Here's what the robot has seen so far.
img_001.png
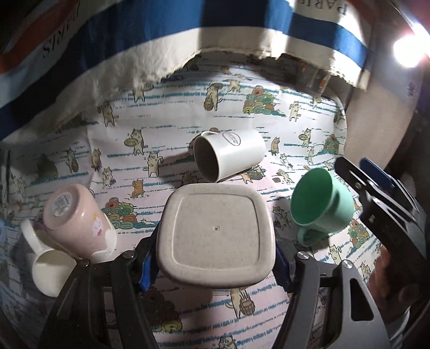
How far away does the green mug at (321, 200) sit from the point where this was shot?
around 21.1 cm
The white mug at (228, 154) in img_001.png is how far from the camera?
around 24.6 cm
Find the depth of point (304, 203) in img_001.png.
around 23.9 cm
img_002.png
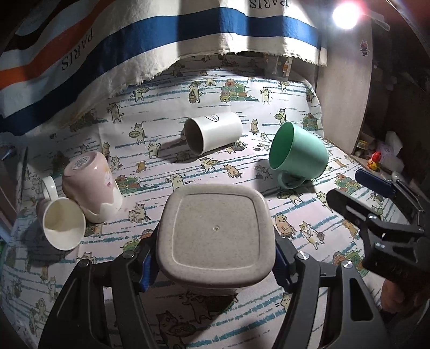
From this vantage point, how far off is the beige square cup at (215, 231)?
around 8.9 cm
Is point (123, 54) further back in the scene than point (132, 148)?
no
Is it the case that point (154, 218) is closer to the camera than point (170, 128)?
yes
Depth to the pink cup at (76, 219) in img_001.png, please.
around 12.1 cm
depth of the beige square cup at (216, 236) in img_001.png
around 8.2 cm
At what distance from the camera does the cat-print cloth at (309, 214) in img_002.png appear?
around 21.6 cm
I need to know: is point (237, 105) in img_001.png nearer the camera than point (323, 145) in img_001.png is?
yes
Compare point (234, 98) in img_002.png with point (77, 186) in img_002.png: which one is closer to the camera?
point (77, 186) in img_002.png
